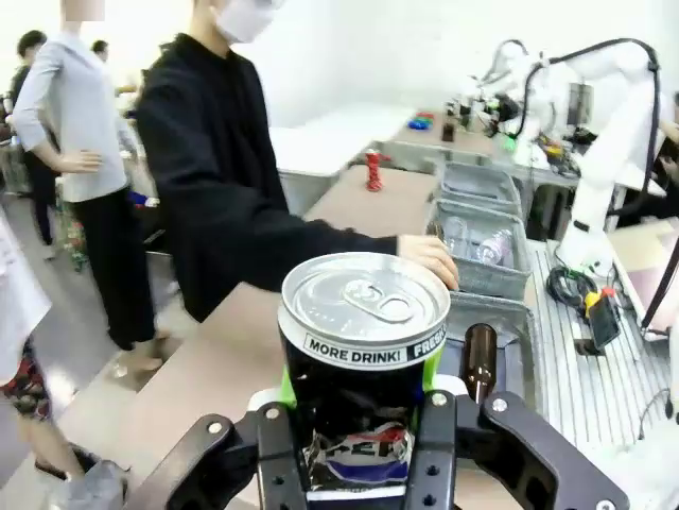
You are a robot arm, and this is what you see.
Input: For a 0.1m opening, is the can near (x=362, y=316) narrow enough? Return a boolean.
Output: True
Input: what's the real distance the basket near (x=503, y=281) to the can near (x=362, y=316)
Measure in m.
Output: It comes to 0.606m.
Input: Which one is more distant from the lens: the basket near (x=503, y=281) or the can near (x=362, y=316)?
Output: The basket is more distant.
